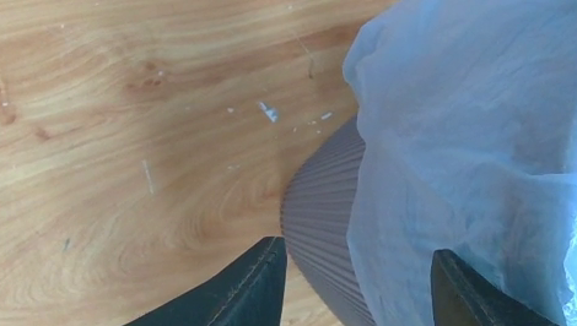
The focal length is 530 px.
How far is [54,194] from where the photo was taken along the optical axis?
34.8cm

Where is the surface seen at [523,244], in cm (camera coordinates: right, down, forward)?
(5.4, 1.9, 11.5)

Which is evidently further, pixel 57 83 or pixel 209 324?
pixel 57 83

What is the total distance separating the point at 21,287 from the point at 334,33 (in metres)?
0.27

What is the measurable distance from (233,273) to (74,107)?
275mm

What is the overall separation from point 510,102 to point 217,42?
27.8 cm

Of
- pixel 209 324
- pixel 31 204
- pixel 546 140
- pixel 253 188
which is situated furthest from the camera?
pixel 253 188

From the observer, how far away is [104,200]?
35.5 centimetres

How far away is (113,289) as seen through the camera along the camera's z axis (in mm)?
352

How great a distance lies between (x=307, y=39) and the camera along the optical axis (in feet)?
1.30

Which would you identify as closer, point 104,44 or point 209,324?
point 209,324

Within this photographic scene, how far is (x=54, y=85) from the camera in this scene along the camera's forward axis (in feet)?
1.16

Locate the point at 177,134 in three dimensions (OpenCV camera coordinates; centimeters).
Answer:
(-7.2, -1.9, 36.9)

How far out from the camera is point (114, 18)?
1.194ft

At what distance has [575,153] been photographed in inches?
4.21

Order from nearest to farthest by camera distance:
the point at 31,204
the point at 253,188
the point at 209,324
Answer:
the point at 209,324
the point at 31,204
the point at 253,188

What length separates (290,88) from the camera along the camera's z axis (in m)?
0.39

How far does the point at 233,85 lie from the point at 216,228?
10.0cm

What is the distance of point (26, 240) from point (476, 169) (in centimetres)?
29.6

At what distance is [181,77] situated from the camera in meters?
0.37

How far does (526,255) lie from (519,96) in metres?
0.04

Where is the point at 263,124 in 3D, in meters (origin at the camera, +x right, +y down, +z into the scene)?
(-0.016, -0.027, 0.384)

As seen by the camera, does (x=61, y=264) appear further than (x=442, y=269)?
Yes
